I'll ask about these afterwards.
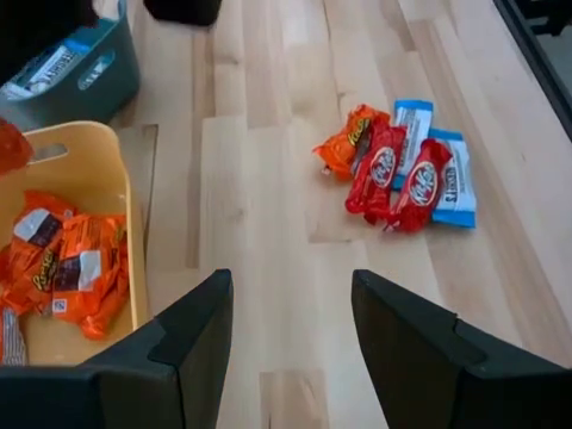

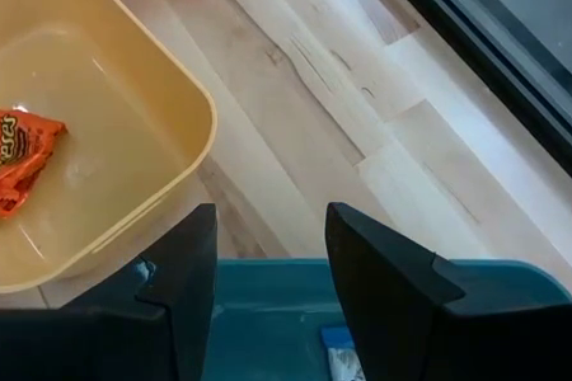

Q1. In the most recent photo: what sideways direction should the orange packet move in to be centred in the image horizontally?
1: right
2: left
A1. 1

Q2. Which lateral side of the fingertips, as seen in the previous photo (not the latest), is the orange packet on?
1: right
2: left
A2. 2

